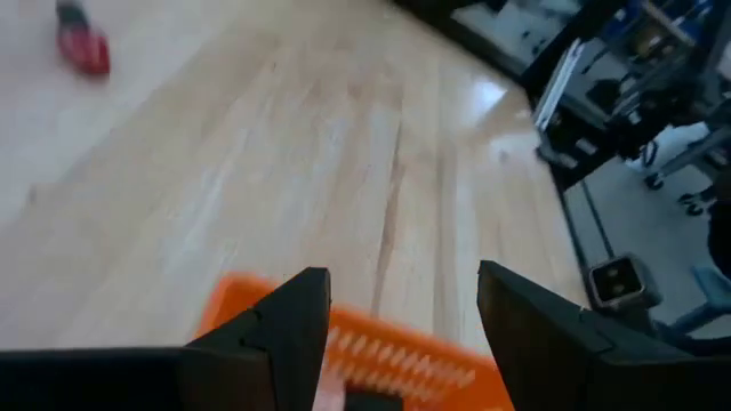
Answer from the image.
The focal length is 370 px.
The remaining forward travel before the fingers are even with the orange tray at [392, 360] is 1.7 in.
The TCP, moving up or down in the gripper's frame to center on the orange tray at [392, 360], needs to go 2.8 in down.
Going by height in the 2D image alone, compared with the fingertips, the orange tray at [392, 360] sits lower.
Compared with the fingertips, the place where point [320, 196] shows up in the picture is higher.
